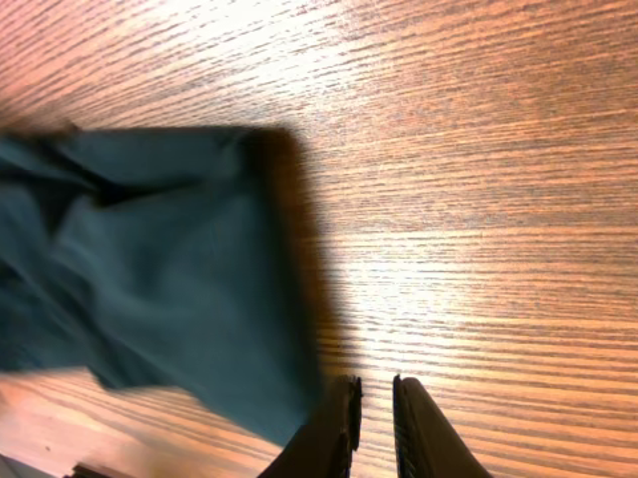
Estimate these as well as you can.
What is the forward (approach-axis) distance from the jaw tips to the fabric near (124, 272) in centimetres? Tell me briefly.
The approach depth from the fingertips to the fabric near (124, 272) is about 11.2 cm.
Lateral offset direction of the fabric near (124, 272) relative to the TCP: left or right? Tell me briefly.
Aligning the TCP with the fabric near (124, 272) requires a shift to the left.
